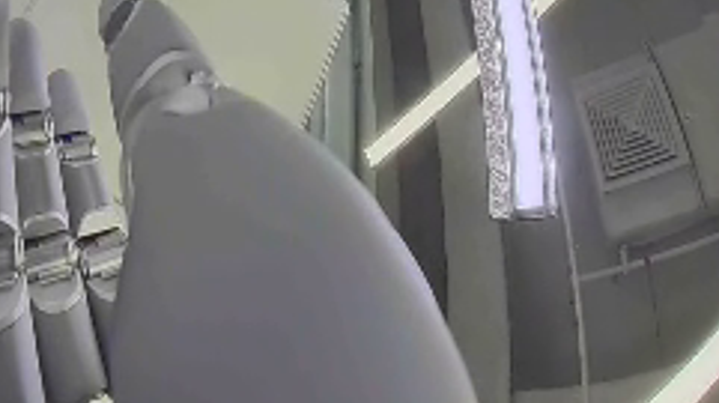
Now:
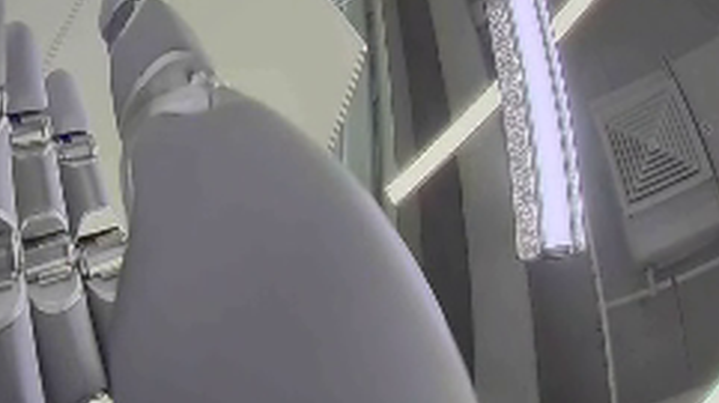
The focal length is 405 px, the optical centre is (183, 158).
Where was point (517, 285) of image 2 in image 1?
[492, 256]
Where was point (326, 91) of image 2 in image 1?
[307, 49]
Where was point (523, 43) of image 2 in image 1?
[503, 12]
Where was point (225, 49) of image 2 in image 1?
[206, 2]
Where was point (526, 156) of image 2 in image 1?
[502, 125]
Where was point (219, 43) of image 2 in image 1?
out of view
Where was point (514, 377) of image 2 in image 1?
[486, 343]
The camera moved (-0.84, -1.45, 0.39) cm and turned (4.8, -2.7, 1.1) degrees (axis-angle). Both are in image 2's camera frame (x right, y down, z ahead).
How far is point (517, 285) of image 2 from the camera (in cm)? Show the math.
Same point in image 1: (492, 256)
Lens distortion: too large to triangulate
Depth ≈ 186.7 cm
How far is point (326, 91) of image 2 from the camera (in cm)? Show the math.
Same point in image 1: (307, 49)
Lens distortion: too large to triangulate
Depth ≈ 156.6 cm
